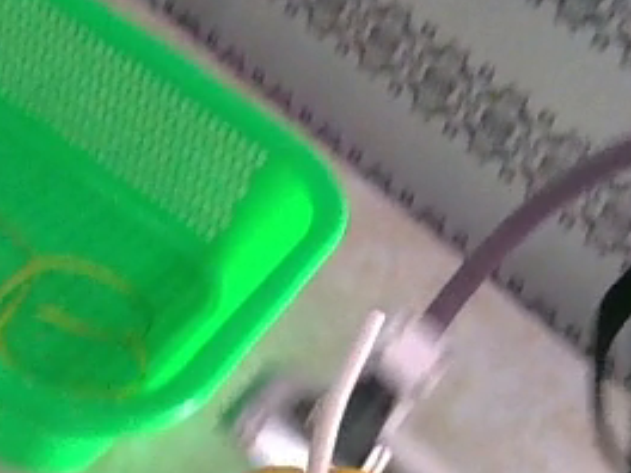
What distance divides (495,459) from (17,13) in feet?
1.333

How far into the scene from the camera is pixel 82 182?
0.593 metres

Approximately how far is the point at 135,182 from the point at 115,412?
0.252 metres

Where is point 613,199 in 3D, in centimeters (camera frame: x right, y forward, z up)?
(22.9, 72.5, 2.9)

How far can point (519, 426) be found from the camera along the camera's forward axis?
0.614m

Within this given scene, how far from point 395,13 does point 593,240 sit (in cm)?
24.3

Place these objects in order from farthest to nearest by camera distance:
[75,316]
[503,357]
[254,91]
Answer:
[254,91], [503,357], [75,316]

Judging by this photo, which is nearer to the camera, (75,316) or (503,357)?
(75,316)

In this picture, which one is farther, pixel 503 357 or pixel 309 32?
pixel 309 32

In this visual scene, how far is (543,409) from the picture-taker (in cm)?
63.6

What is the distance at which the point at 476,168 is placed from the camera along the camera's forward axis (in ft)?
2.557

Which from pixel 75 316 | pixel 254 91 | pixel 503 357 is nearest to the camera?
pixel 75 316

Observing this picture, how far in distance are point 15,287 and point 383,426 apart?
1.050 ft

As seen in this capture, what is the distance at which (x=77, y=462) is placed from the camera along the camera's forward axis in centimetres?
43.9

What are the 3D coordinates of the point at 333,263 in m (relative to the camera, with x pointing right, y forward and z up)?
(0.012, 0.655, -0.018)

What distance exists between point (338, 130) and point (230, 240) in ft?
0.942

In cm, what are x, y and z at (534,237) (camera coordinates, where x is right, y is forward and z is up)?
(17.8, 77.1, 0.0)

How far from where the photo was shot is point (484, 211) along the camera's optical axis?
2.587 ft

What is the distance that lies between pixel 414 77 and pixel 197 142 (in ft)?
0.888

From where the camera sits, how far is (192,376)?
1.305ft

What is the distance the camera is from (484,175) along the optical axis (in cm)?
77.8

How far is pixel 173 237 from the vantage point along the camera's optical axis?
588 mm
